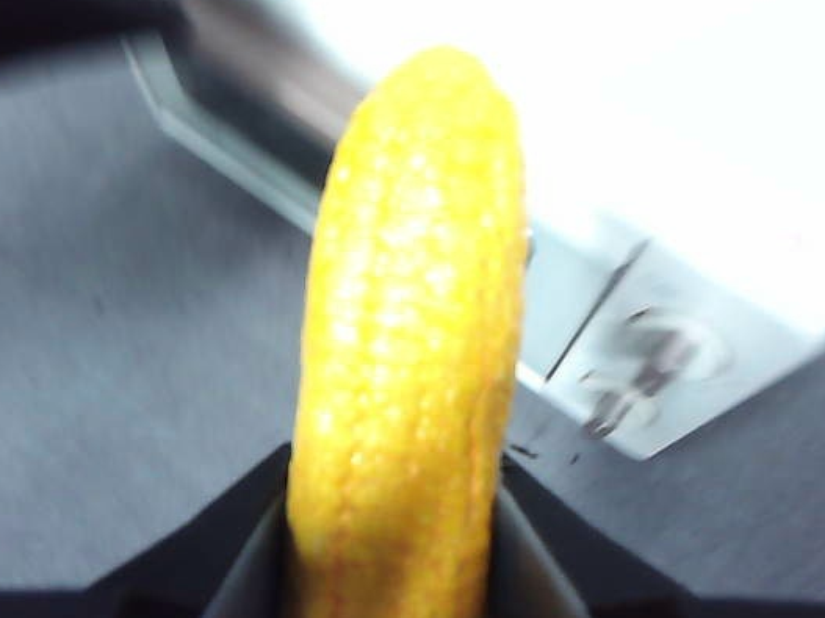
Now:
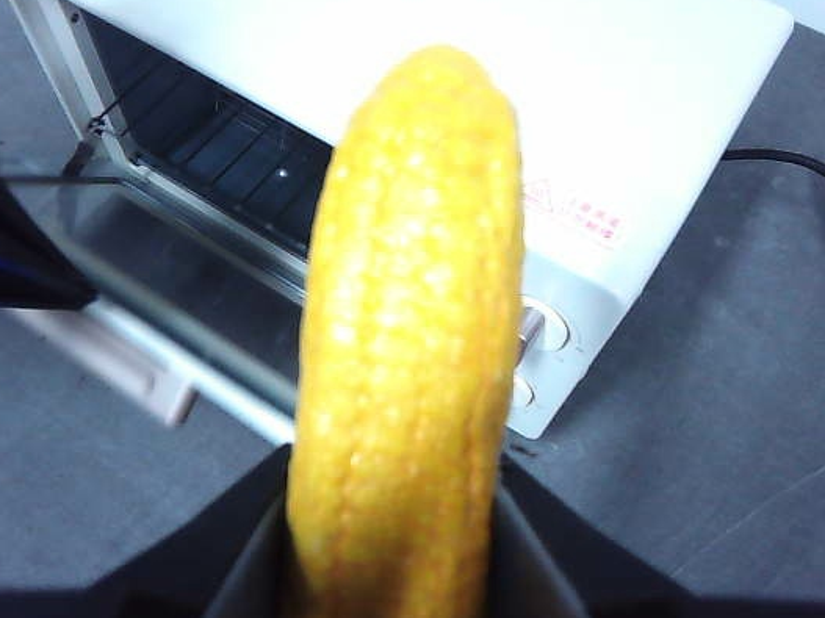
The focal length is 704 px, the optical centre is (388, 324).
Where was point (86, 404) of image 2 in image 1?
[145, 386]
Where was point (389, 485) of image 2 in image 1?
moved
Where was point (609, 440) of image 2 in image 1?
[729, 456]
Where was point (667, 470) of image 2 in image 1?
[796, 494]
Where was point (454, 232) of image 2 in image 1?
moved
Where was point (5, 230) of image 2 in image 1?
moved
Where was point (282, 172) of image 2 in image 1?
hidden
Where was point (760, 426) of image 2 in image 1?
out of view
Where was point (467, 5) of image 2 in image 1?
out of view
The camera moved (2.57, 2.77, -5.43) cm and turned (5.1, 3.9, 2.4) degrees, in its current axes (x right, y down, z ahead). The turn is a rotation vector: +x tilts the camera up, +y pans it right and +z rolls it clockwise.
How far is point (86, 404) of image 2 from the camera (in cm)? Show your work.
Same point in image 1: (145, 386)
Lens distortion: small
Without the rotation = (145, 386) rotated by (-5.1, -3.9, -2.4) degrees = (91, 464)
Disparity in y = 464 − 404 = 60 px
Pixels from centre = 464 − 324 = 140 px
Depth = (focal length × move down − pixels from centre × move ahead) / disparity = (704 × 2.77 − 140 × (-5.43)) / 60 = (1950.08 − (-760.2)) / 60 = 2710.28 / 60 = 45.2 cm
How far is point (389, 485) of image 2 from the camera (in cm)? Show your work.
Same point in image 1: it moved, so can't triangulate
Estimated depth ≈ 9.2 cm
